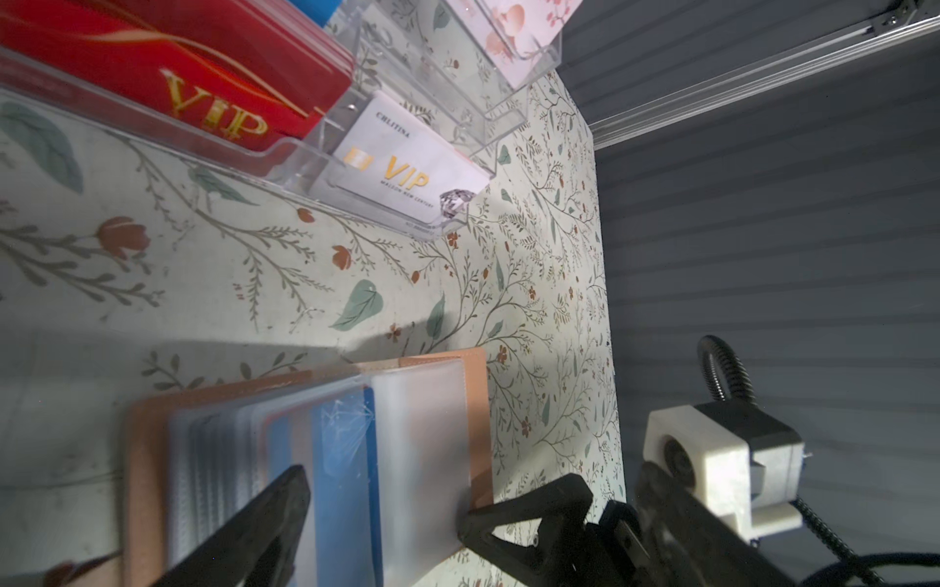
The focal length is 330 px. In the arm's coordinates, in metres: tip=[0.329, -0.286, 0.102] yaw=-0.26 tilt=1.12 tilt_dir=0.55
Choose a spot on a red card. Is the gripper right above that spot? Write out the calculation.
Red card: pixel (214, 101)
Where the gripper would land: (333, 457)
Offset right in the image ≈ -0.058 m
Offset up in the image ≈ 0.109 m
Image right, in the arm's axes = (cos(yaw), sin(yaw)) = (cos(-0.26), sin(-0.26)) = (0.966, -0.257)
Image up, in the arm's axes = (-sin(yaw), cos(yaw)) = (0.257, 0.966)
Move = offset right · image right + offset up · image up = -0.058 · (0.966, -0.257) + 0.109 · (0.257, 0.966) = (-0.028, 0.120) m
Target = tip + move = (0.329, -0.286) + (-0.028, 0.120) = (0.301, -0.166) m
Length of the move = √((-0.028)² + 0.120²) = 0.123 m
Lined up (within 0.02 m)? 0.123 ≥ 0.02, so no
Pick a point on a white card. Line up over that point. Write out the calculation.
White card: pixel (402, 162)
Where the gripper would land: (333, 457)
Offset right in the image ≈ 0.013 m
Offset up in the image ≈ 0.123 m
Image right, in the arm's axes = (cos(yaw), sin(yaw)) = (cos(-0.26), sin(-0.26)) = (0.966, -0.257)
Image up, in the arm's axes = (-sin(yaw), cos(yaw)) = (0.257, 0.966)
Move = offset right · image right + offset up · image up = 0.013 · (0.966, -0.257) + 0.123 · (0.257, 0.966) = (0.044, 0.115) m
Target = tip + move = (0.329, -0.286) + (0.044, 0.115) = (0.373, -0.171) m
Length of the move = √(0.044² + 0.115²) = 0.123 m
Lined up to begin with (within 0.02 m)? 0.123 ≥ 0.02, so no
